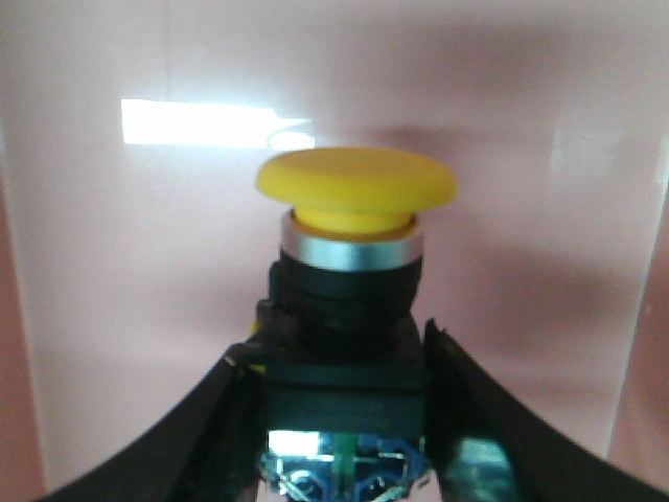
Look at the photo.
Query: What is the true 3D distance from the button located at 356,180 to the point at 322,247?
Result: 1.3 centimeters
Query: Distance of the button located at 356,180 from the lens?
Result: 8.9 centimeters
Query: The point at 198,341 or the point at 497,468: which one is nearer the camera?
Result: The point at 497,468
